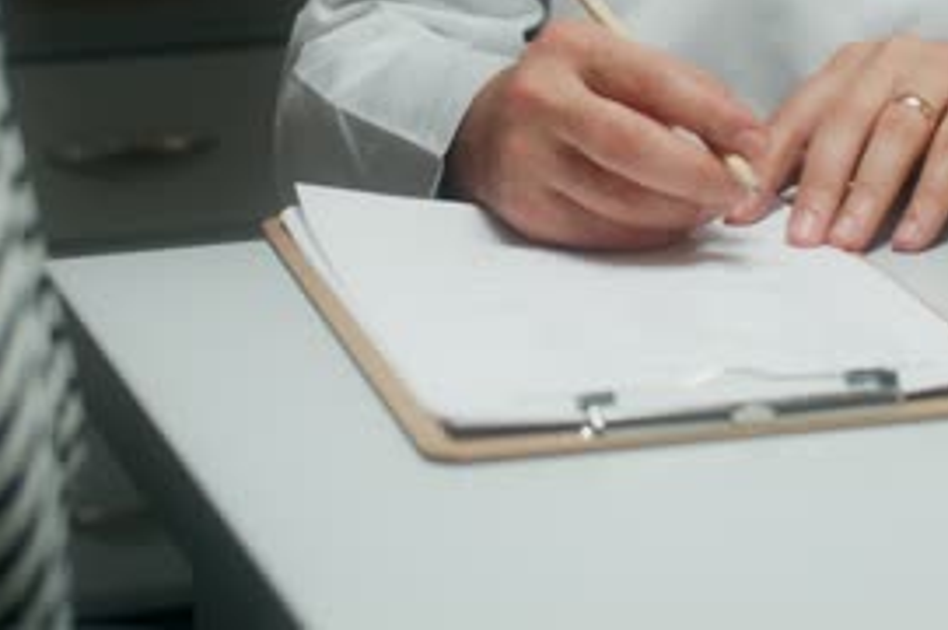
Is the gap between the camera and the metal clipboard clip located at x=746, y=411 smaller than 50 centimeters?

no

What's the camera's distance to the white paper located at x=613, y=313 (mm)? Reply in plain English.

Relative to the camera, the white paper located at x=613, y=313 sits at a depth of 1255 millimeters.

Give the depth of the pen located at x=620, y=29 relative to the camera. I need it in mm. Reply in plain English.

The pen located at x=620, y=29 lies at roughly 1394 millimeters from the camera.

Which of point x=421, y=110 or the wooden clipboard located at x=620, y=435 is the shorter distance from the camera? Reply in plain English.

Of point x=421, y=110 and the wooden clipboard located at x=620, y=435, the lower depth value goes to the wooden clipboard located at x=620, y=435.

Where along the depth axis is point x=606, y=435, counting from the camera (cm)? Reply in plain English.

The depth of point x=606, y=435 is 115.0 centimeters.

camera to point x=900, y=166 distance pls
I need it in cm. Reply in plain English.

In camera coordinates, point x=900, y=166 has a depth of 139.7 centimeters.

